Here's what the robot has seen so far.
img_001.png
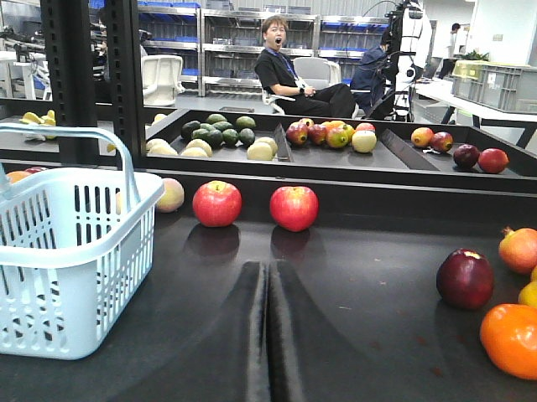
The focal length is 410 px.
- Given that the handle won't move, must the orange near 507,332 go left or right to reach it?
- left
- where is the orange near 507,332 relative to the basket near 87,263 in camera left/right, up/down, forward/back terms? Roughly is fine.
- right: 0.46 m; down: 0.09 m; forward: 0.05 m
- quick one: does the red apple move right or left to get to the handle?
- left
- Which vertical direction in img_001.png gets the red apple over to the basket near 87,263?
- down
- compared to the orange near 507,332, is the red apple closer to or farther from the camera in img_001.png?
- farther
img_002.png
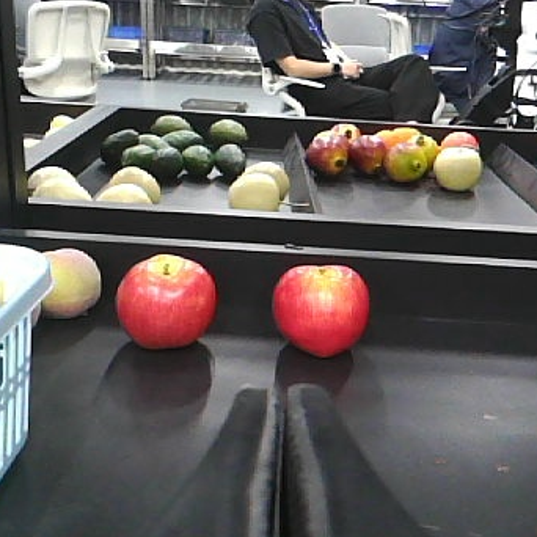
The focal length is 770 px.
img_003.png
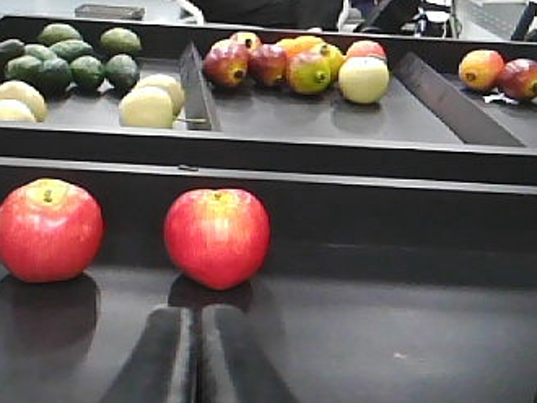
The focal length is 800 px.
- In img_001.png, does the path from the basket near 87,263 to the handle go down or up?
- up
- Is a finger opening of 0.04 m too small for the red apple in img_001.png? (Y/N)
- Y
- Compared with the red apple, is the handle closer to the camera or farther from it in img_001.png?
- closer
